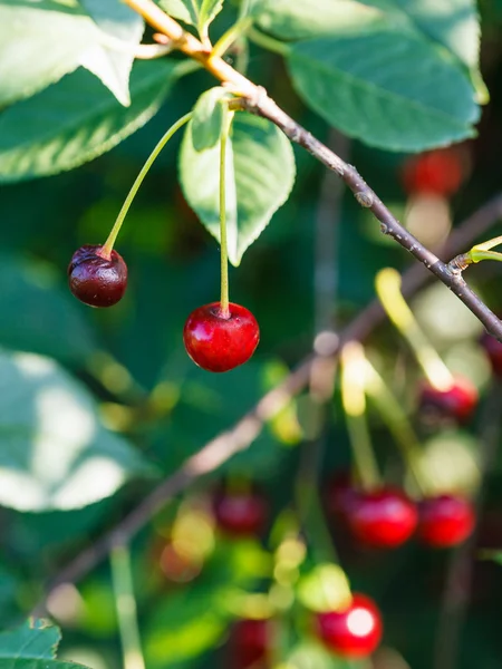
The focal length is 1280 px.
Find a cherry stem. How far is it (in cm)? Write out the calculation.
Position in the image: (222, 213)
Endpoints: (224, 106), (224, 318)
Span in pixels = 318 − 106 = 212 px
True span ≈ 4.9 cm
Depth = focal length × true span / span in pixels = 1280 × 4.9 / 212 = 29.6 cm
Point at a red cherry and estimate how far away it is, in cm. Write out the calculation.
Position in the image: (221, 337)
Endpoints: (184, 340), (259, 332)
Span in pixels = √((259 − 184)² + (340 − 332)²) = 75 px
True span ≈ 1.7 cm
Depth = focal length × true span / span in pixels = 1280 × 1.7 / 75 = 29.0 cm
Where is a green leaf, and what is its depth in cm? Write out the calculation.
Position in the image: (385, 90)
Endpoints: (289, 61), (476, 115)
Span in pixels = √((476 − 289)² + (115 − 61)²) = 195 px
True span ≈ 5.3 cm
Depth = focal length × true span / span in pixels = 1280 × 5.3 / 195 = 34.8 cm
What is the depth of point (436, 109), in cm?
34.7
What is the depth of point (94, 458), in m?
0.367
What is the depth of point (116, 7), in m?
0.266
